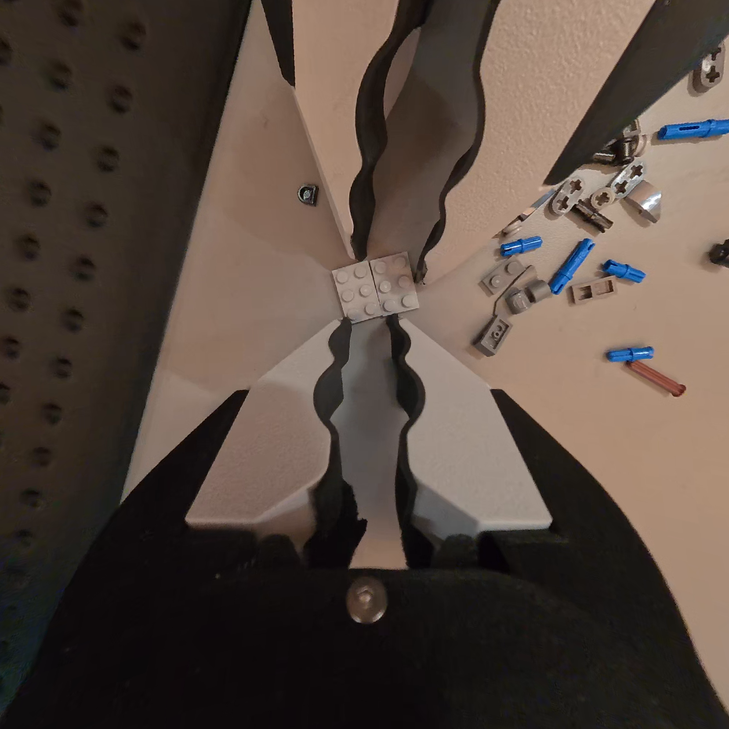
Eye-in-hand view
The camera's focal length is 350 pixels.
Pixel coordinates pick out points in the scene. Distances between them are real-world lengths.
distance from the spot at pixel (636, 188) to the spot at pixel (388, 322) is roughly 11 centimeters
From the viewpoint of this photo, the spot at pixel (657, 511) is 16 centimeters away.
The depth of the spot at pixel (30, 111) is 13 centimeters.
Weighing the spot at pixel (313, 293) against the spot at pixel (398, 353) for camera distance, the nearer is the spot at pixel (398, 353).
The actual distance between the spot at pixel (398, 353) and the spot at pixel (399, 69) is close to 11 centimeters.
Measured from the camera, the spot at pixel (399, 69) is 13 centimeters away.
